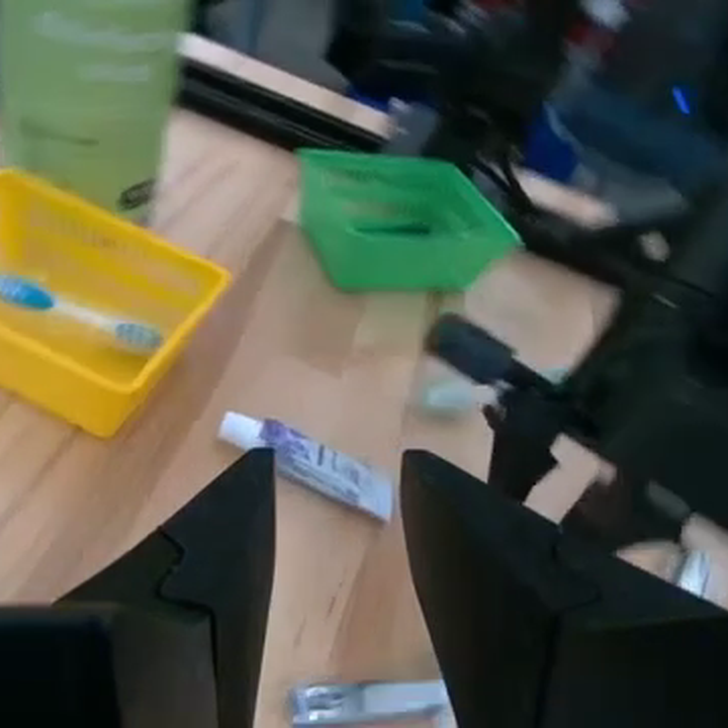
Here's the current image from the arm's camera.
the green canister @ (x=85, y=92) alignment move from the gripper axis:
Left: 12 centimeters; up: 8 centimeters
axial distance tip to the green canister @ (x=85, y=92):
31 centimeters
